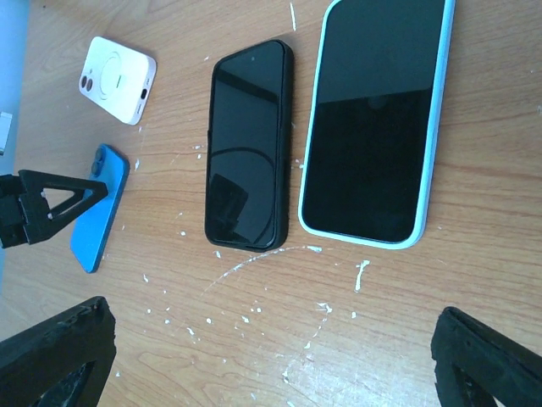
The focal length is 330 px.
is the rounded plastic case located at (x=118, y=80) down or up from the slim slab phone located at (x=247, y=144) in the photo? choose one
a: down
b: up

b

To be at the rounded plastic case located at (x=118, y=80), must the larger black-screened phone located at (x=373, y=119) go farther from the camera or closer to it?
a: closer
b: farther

b

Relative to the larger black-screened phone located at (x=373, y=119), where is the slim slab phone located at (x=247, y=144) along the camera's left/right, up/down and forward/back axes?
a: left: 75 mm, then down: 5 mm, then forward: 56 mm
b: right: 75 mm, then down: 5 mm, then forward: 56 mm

a

